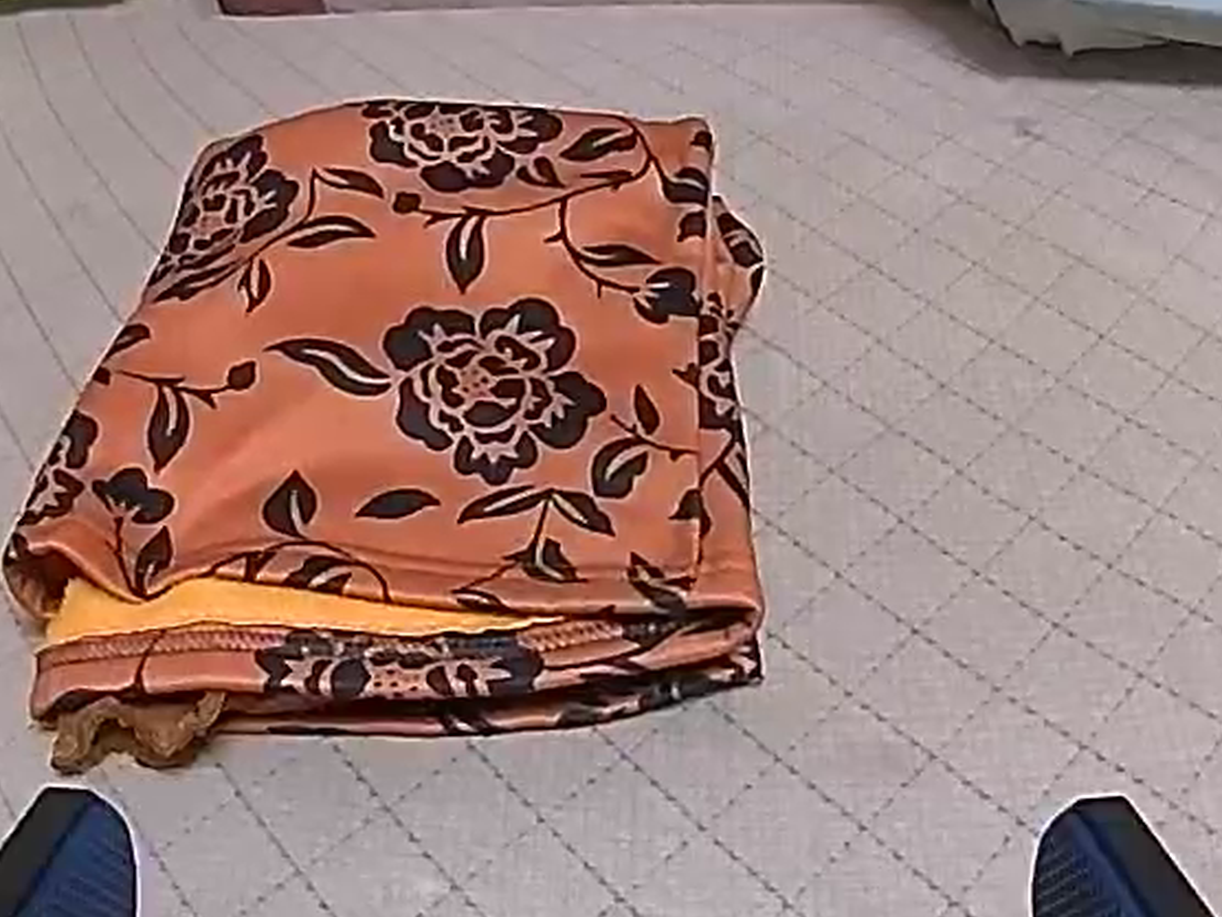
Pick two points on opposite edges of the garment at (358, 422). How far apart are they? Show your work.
Physical size ~ 22.7 cm
Opposite edges: (54, 450), (735, 389)
Size in pixels = sqrt((735 - 54)**2 + (450 - 389)**2) = 684 px
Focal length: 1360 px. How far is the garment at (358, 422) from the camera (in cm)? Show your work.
Depth = focal length * physical size / size in pixels = 1360 * 22.7 / 684 = 45.1 cm
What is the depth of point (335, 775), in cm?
39.7
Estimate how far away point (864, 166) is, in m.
0.63
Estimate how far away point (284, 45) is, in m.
0.81
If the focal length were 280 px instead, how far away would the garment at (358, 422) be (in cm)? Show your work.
Depth = focal length * physical size / size in pixels = 280 * 22.7 / 684 = 9.3 cm
